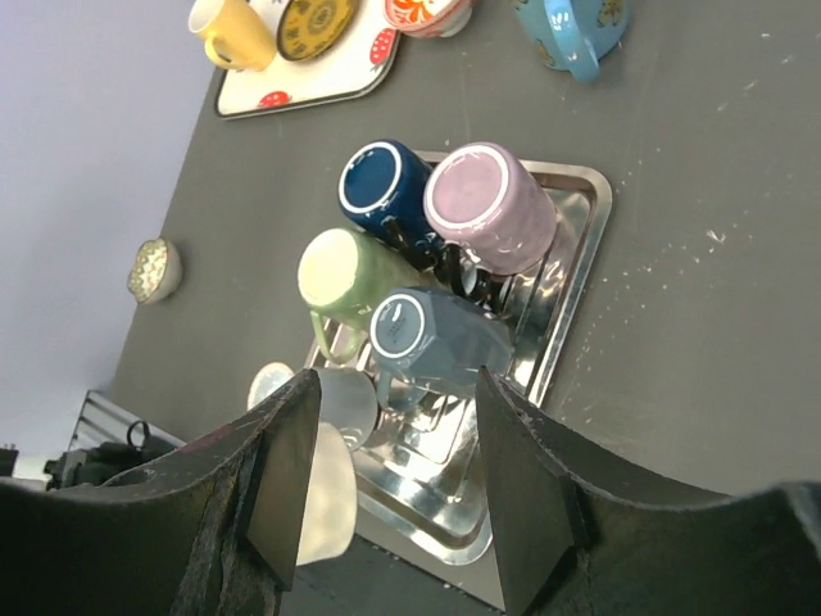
When the gripper slides sideways to push the lilac mug at pixel (489, 208), which side of the gripper trails, left or right, from the camera's view?
a) left b) right
Answer: a)
With respect to the lilac mug at pixel (489, 208), does a leftward slide of the gripper in the camera image move it toward it or away from it?
a) toward it b) away from it
Answer: b)
